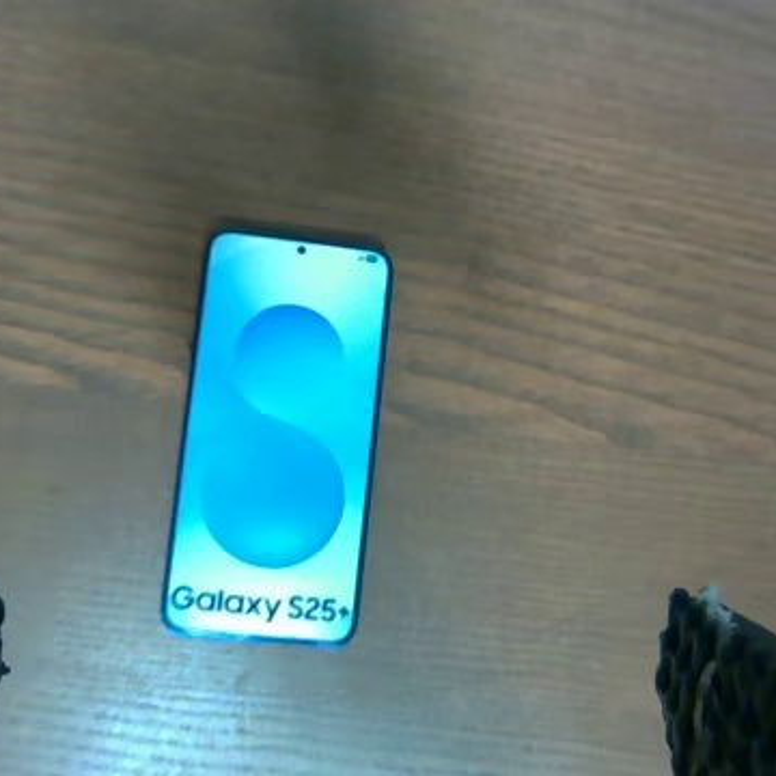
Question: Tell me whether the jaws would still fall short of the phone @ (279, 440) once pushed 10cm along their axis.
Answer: Yes.

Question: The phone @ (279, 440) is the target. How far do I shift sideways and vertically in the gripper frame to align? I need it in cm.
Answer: left by 2.1 / down by 6.7

